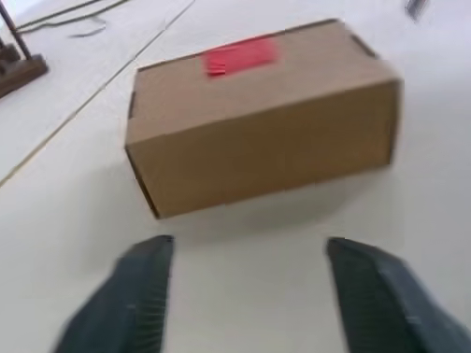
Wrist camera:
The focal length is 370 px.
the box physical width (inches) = 5.2
